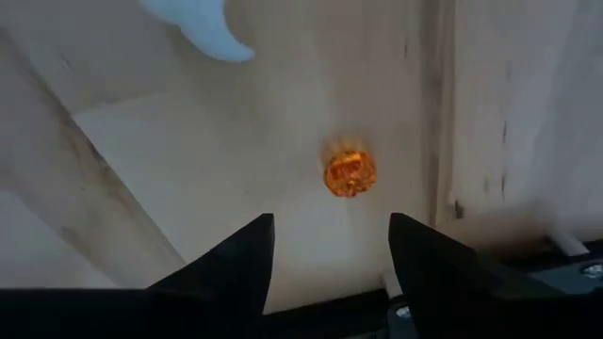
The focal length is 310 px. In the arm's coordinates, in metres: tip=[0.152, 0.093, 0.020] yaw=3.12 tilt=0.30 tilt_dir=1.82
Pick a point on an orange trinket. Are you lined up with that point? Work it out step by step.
Orange trinket: at (350, 173)
Where the gripper would land: (323, 169)
Gap right in the image ≈ 0.012 m
Gap up in the image ≈ -0.003 m
Image right, in the arm's axes = (cos(yaw), sin(yaw)) = (cos(3.12), sin(3.12)) = (-1.000, 0.022)
Image up, in the arm's axes = (-sin(yaw), cos(yaw)) = (-0.022, -1.000)
Move = gap right · image right + gap up · image up = 0.012 · (-1.000, 0.022) + (-0.003) · (-0.022, -1.000) = (-0.012, 0.003) m
New position = tip + move = (0.152, 0.093) + (-0.012, 0.003) = (0.140, 0.096) m
Distance to move = √((-0.012)² + 0.003²) = 0.012 m
Lined up (within 0.02 m)? 0.012 < 0.02, so yes
